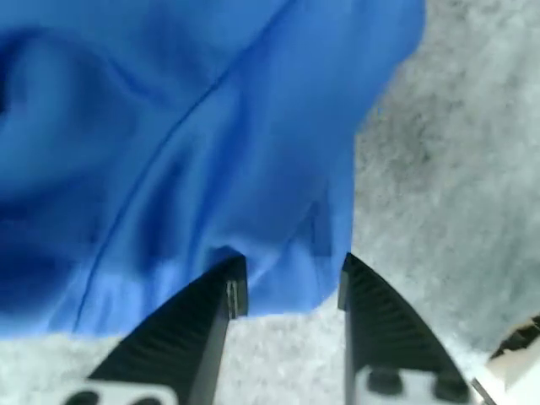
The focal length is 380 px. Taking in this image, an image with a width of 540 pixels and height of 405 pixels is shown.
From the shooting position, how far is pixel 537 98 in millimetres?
122

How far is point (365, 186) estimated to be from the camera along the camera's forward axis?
0.126 metres

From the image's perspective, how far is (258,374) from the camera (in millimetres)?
170

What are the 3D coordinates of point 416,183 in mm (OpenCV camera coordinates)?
(53, -5, 131)

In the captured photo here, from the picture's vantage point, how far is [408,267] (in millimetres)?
151

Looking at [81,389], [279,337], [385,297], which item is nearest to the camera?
[81,389]

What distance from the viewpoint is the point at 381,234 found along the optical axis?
13.9cm

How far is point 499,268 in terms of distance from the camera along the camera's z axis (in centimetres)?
16.5

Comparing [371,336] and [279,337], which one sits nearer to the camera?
[371,336]

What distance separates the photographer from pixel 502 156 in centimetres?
13.4

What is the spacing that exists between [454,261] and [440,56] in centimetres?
8.6

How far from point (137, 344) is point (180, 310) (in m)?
0.015

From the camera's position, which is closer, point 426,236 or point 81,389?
point 81,389

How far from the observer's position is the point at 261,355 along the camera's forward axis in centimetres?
16.1

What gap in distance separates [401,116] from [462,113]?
0.021 meters

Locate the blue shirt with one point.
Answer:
[168, 126]

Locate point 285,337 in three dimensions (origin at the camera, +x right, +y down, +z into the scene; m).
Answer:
(0.010, 0.057, 0.157)
